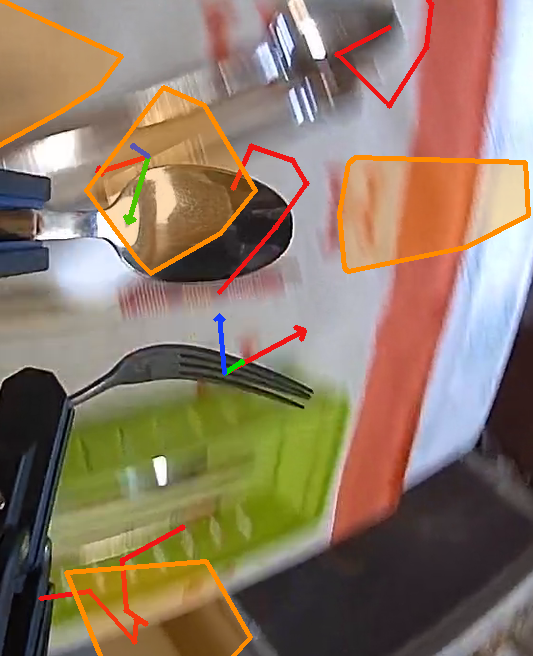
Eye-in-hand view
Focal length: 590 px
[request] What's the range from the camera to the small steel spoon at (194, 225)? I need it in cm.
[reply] Close to 13.2 cm.
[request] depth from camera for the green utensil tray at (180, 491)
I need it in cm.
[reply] I'd estimate 33.8 cm.
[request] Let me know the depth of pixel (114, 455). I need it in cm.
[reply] Depth: 25.8 cm.
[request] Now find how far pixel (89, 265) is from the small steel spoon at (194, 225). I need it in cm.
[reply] I get 10.2 cm.
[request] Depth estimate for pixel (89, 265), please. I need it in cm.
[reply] Close to 22.0 cm.
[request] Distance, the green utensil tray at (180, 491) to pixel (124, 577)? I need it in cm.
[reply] ~6.2 cm
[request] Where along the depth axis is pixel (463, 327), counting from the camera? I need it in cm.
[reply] 45.7 cm.
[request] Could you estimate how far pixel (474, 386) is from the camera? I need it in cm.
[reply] Depth: 52.6 cm.
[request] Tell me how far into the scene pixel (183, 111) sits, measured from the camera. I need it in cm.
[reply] 22.7 cm or so.
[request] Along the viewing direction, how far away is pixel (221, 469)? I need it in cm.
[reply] Its depth is about 35.2 cm.
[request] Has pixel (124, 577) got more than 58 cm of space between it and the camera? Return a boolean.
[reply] False
